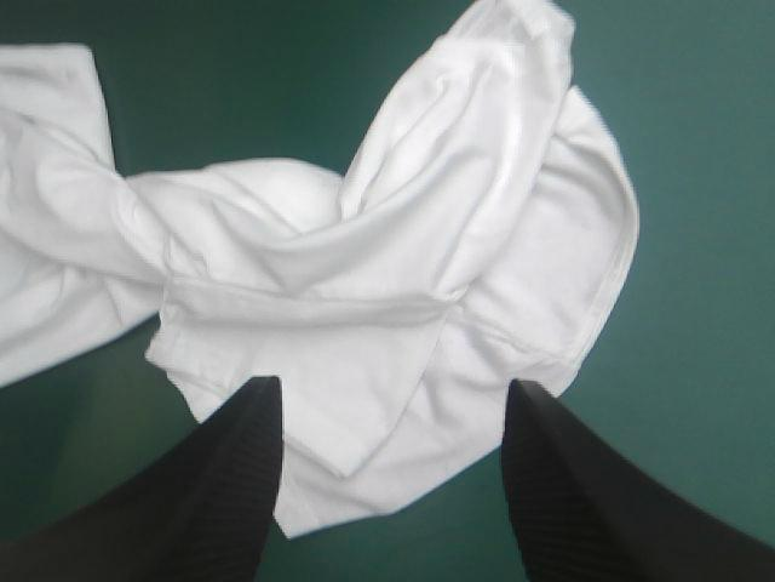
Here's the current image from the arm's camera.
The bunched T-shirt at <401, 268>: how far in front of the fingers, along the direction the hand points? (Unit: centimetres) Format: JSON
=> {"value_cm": 25.5}
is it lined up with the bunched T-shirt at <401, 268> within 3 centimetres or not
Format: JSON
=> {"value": false}
